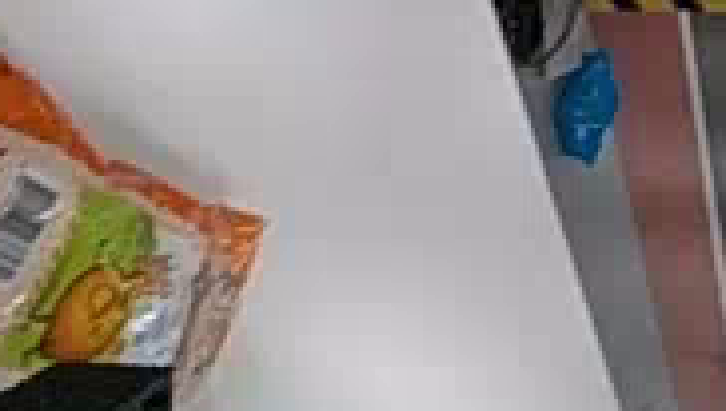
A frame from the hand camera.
(1) How far is pixel <604, 265> from me, looking through this camera, in metres?
Solution: 2.90
(2) From where this photo was taken, how far away is pixel <640, 253>, in metres?
Solution: 3.21
(3) Taking 0.6 m as the threshold, is pixel <217, 109> beyond it from the camera? Reply YES or NO.
Solution: NO
(4) How much further away from here is pixel <708, 201> than pixel <404, 397>, in metres?
Solution: 3.38
(5) Using depth, how far is pixel <708, 201> from pixel <716, 149>, in metres?
Solution: 0.27
(6) From this vantage point, how far off is pixel <640, 1>, in metres?
Solution: 2.39
(7) please estimate depth for pixel <716, 149>
[metres]
Solution: 4.06
(8) Estimate the real-world distance between pixel <640, 1> and pixel <404, 397>. [metres]
Solution: 2.06
